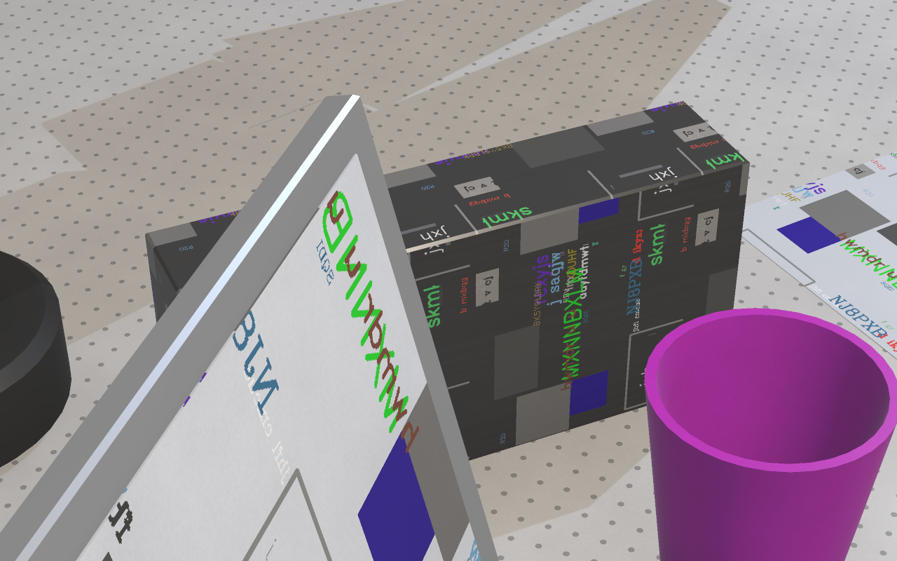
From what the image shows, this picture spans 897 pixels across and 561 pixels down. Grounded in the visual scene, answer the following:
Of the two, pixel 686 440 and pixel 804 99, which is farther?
pixel 804 99

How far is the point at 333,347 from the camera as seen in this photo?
0.340 metres

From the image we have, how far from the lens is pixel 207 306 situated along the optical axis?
0.299 metres

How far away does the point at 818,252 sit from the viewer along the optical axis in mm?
642

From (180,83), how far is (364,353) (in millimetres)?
412

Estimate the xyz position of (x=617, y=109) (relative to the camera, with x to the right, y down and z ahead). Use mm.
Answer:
(69, -70, 724)

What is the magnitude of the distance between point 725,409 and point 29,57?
388 mm

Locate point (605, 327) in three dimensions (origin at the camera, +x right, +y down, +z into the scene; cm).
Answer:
(4.8, 1.5, 54.5)

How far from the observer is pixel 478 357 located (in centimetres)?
53.0

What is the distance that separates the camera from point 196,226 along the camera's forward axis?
50.5 cm

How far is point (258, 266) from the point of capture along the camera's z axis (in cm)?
31.5

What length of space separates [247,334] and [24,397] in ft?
0.833

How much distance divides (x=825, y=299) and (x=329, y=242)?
1.051 feet

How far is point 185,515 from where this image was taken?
11.40 inches

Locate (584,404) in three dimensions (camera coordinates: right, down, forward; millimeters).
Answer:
(43, 39, 561)

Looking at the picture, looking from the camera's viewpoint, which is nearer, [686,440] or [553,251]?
[686,440]

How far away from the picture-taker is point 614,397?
565 millimetres

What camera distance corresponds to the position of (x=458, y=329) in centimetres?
52.0

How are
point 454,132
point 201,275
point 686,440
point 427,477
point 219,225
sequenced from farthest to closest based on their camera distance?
point 454,132, point 219,225, point 686,440, point 427,477, point 201,275

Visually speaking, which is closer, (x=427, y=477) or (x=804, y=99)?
(x=427, y=477)

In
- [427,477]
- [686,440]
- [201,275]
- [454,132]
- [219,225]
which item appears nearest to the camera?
[201,275]

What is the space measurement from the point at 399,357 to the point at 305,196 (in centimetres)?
5.1

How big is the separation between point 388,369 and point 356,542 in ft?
0.121
